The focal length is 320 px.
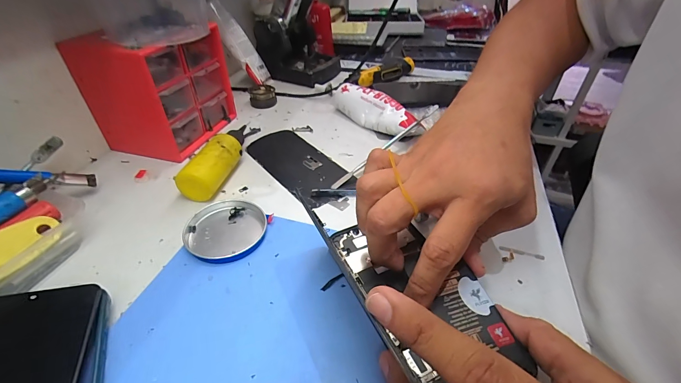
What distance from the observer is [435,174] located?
20.3 cm

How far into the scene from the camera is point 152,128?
0.352 m

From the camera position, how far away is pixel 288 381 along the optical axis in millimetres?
185

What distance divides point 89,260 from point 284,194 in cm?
16.8

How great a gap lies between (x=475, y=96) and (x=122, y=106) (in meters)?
0.350

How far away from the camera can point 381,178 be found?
209 millimetres

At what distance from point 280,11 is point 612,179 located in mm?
499

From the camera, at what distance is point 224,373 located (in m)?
0.187

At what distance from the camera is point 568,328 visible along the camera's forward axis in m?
0.217

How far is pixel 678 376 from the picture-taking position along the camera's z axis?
213 millimetres

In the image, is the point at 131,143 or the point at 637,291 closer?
the point at 637,291

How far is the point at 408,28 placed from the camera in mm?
759

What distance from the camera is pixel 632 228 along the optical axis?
0.266 meters

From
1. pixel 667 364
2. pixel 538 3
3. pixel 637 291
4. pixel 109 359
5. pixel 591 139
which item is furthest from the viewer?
pixel 591 139

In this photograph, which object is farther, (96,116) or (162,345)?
(96,116)

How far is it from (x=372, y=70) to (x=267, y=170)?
0.915ft

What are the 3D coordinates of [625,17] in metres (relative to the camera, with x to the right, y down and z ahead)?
(0.254, -0.155, 0.286)

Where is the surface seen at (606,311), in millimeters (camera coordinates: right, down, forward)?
(216, 97, 261)

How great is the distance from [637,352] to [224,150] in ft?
1.253

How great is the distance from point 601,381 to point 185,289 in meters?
0.247

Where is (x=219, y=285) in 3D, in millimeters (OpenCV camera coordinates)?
(-88, 68, 233)

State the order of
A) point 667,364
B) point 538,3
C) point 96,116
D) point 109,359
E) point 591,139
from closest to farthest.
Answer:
1. point 109,359
2. point 667,364
3. point 538,3
4. point 96,116
5. point 591,139

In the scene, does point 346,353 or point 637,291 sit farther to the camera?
point 637,291
